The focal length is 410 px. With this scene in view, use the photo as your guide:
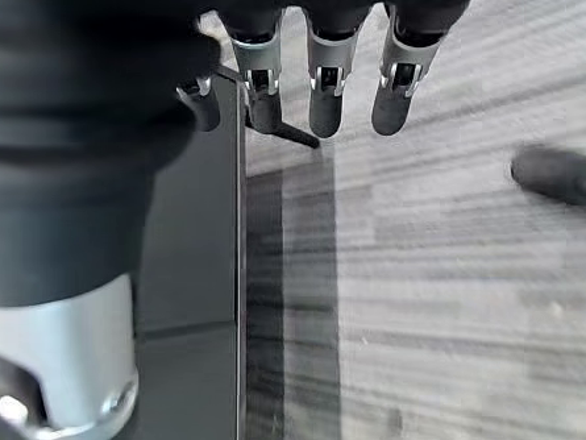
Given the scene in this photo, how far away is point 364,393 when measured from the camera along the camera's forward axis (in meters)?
0.704

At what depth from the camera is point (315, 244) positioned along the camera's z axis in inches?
31.83

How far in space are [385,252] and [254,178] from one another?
0.376 m

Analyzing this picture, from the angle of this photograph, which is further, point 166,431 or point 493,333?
point 493,333

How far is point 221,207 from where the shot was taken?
1.896 ft

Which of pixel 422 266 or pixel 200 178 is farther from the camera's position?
pixel 422 266

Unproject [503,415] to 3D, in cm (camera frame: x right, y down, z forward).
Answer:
(28.6, 26.5, 56.3)

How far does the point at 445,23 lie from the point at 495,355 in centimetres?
58.5

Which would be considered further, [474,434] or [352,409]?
[352,409]

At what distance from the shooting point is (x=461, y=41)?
662 millimetres

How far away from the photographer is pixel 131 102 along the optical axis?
63 millimetres

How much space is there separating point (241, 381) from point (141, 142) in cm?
56.1

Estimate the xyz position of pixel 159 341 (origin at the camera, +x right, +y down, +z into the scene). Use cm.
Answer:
(-15.5, 14.3, 48.7)

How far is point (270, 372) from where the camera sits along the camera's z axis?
0.848 m

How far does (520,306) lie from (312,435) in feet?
1.438

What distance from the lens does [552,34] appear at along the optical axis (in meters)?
0.580

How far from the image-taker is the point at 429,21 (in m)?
0.099

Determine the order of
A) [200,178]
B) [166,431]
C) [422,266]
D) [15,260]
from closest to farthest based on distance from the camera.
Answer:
1. [15,260]
2. [166,431]
3. [200,178]
4. [422,266]

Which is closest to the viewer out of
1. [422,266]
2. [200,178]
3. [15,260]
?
[15,260]

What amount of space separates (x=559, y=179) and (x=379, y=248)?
284 millimetres

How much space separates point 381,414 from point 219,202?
43.5cm

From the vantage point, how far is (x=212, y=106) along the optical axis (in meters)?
0.158

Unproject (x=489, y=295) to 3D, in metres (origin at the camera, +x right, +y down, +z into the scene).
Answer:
(0.279, 0.108, 0.591)
